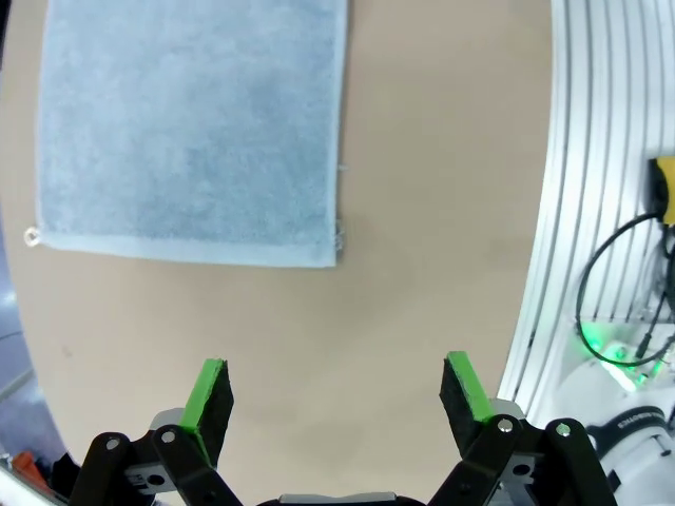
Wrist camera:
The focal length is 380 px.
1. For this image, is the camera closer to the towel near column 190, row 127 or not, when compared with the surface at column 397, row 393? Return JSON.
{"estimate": true}
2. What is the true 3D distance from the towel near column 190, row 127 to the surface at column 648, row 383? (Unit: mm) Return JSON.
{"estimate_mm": 584}
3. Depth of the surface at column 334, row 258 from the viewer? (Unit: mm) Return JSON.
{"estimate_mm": 304}
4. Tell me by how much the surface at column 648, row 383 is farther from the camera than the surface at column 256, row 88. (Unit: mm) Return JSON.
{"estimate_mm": 76}
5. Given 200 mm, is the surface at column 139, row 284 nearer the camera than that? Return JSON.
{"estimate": false}
